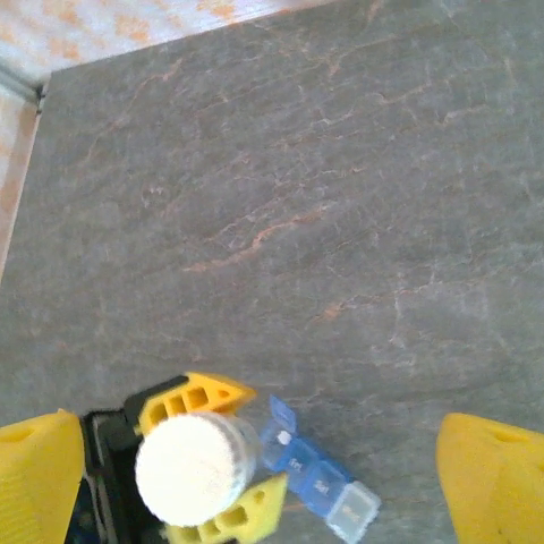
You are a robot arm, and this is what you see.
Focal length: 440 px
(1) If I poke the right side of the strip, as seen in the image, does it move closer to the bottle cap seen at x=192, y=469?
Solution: Yes.
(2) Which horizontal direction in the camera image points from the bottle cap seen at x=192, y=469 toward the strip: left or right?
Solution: Right.
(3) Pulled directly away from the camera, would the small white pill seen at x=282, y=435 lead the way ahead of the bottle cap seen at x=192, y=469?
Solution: Yes.
